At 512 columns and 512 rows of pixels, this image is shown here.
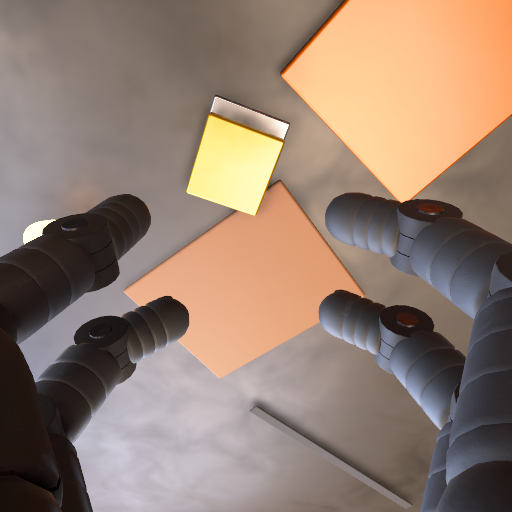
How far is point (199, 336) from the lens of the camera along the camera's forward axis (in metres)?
0.328

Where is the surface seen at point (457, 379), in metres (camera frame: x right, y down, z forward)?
(0.051, 0.031, 0.100)

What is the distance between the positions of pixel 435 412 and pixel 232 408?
305 millimetres

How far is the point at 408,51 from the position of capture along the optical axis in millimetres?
222

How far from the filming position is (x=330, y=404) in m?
0.378

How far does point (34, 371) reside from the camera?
1.148 feet

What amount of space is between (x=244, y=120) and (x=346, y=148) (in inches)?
2.72

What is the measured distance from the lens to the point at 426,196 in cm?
27.5

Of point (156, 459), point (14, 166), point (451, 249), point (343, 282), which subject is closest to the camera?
point (451, 249)

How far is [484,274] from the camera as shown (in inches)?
3.17

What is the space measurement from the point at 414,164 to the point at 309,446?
11.61 inches

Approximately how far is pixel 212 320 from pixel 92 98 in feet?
0.593

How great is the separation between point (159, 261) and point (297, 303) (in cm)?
11.2

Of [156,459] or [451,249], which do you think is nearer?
[451,249]

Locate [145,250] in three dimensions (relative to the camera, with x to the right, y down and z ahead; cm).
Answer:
(-8.2, -0.4, 29.2)

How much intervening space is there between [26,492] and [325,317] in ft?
0.336

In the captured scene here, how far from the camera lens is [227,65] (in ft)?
0.764

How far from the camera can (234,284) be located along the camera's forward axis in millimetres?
304

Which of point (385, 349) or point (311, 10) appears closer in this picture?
point (385, 349)

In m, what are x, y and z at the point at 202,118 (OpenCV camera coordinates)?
(-0.034, -0.086, 0.247)

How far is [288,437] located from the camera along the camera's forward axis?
1.314ft

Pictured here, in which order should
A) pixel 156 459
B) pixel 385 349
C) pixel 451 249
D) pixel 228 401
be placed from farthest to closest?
pixel 156 459
pixel 228 401
pixel 385 349
pixel 451 249

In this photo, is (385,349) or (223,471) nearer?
(385,349)
